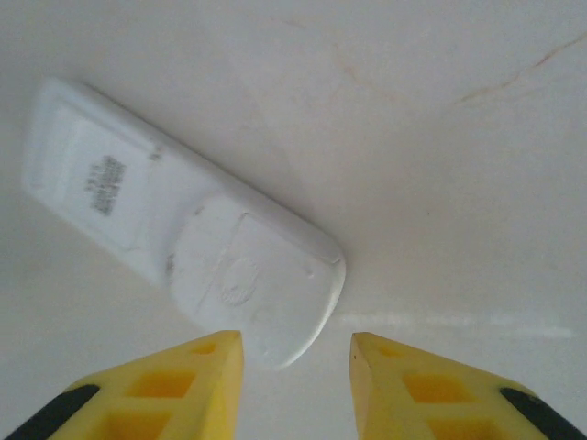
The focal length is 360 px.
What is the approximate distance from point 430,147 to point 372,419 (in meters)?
0.085

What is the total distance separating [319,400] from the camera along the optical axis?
152mm

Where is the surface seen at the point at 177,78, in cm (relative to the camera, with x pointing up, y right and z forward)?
(5.7, -4.6, 14.5)

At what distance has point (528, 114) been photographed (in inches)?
4.30

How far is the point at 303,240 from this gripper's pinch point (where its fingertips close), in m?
0.042

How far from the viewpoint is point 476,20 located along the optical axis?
0.358 feet

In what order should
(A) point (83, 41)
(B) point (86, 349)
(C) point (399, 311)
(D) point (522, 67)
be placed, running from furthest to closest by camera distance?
(B) point (86, 349) > (A) point (83, 41) > (C) point (399, 311) > (D) point (522, 67)

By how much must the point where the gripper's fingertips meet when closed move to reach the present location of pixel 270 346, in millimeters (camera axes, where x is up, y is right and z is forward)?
(-13, -9, 40)

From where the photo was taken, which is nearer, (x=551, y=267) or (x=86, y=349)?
(x=551, y=267)

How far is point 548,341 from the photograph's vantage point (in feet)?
0.390

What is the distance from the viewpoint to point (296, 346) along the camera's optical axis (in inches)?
5.15

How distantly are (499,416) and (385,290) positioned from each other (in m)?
0.077

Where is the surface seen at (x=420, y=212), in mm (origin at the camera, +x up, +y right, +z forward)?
(3, 45, 125)

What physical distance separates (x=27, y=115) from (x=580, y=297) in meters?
0.242

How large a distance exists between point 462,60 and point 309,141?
0.056 meters

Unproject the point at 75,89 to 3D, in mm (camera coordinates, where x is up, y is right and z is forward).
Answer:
(53, -88, 145)

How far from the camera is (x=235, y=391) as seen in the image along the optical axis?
9.0 cm

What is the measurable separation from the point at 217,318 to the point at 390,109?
9.9cm

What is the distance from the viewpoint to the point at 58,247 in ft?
0.609

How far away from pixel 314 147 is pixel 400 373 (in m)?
0.086

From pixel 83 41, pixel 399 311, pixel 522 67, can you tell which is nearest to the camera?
pixel 522 67

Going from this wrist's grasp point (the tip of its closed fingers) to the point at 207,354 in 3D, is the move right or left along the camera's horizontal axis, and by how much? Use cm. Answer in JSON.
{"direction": "left", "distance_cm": 1.9}

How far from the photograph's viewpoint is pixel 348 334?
142mm

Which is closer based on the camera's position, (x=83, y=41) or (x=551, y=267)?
(x=551, y=267)

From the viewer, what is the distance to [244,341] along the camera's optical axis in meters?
0.137

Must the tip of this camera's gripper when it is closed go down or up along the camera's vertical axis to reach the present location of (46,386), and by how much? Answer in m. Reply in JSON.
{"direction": "down", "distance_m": 0.065}
